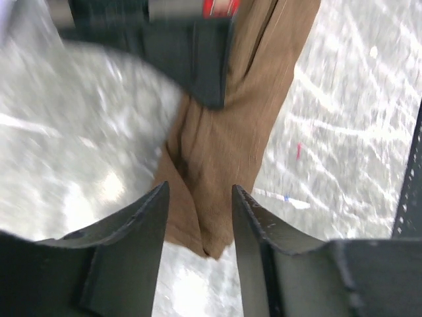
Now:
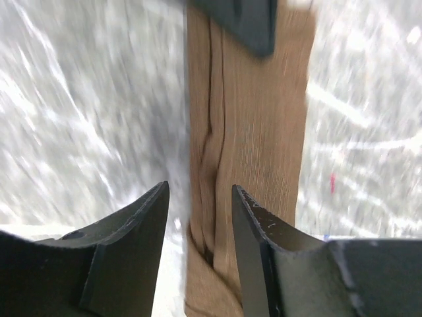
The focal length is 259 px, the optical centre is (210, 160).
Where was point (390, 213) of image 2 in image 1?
[341, 189]
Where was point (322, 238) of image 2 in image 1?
[283, 199]
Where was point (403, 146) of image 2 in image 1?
[357, 135]
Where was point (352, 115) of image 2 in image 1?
[321, 99]
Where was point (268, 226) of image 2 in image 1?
on the gripper
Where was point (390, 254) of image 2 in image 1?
on the gripper
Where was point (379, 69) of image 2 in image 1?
[346, 69]
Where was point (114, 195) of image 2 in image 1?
[107, 111]
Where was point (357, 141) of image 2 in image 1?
[322, 121]
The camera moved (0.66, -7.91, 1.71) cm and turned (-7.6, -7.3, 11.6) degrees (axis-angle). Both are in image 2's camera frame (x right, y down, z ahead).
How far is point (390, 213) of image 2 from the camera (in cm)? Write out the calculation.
Match in image 1: (341, 189)
Lens distortion: small
With the camera's turn undone = (341, 189) rotated by (7.6, 7.3, -11.6) degrees = (385, 123)
Disparity in y = 123 − 213 = -90 px
Pixels from centre = 123 − 160 = -37 px
Depth = (focal length × move down − pixels from centre × move ahead) ÷ disparity = (259 × (-7.91) − (-37) × 1.71) ÷ (-90) = (-2048.69 − (-63.27)) ÷ (-90) = -1985.42 ÷ (-90) = 22.1 cm
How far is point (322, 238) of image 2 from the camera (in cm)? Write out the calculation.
Match in image 1: (283, 199)
Lens distortion: small
With the camera's turn undone = (283, 199) rotated by (7.6, 7.3, -11.6) degrees = (322, 146)
Disparity in y = 146 − 238 = -92 px
Pixels from centre = 146 − 160 = -14 px
Depth = (focal length × move down − pixels from centre × move ahead) ÷ disparity = (259 × (-7.91) − (-14) × 1.71) ÷ (-92) = (-2048.69 − (-23.94)) ÷ (-92) = -2024.75 ÷ (-92) = 22.0 cm
